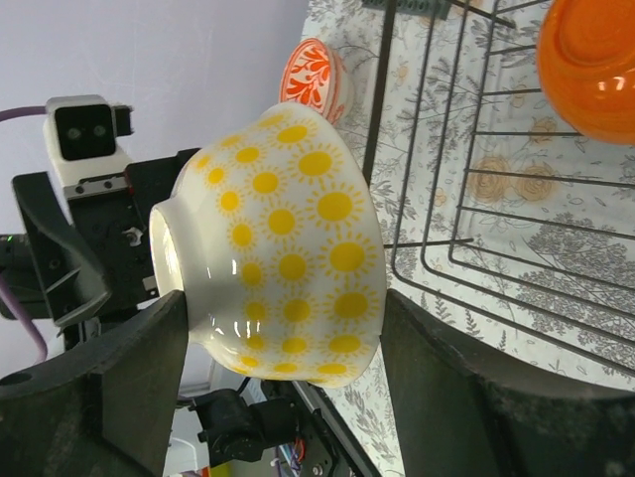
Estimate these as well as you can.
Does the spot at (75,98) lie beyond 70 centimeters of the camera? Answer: No
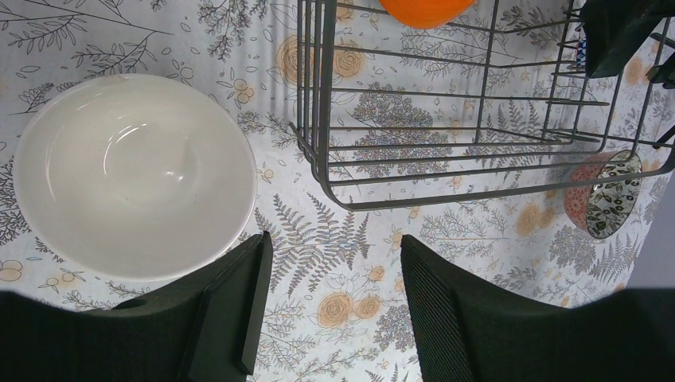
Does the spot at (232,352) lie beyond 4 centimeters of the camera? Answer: Yes
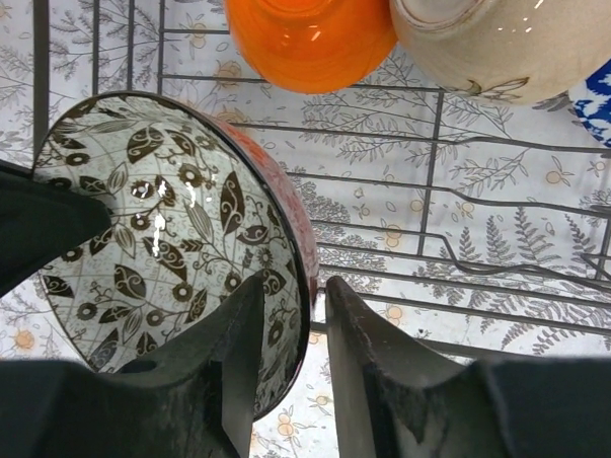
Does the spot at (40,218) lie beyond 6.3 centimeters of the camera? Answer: Yes
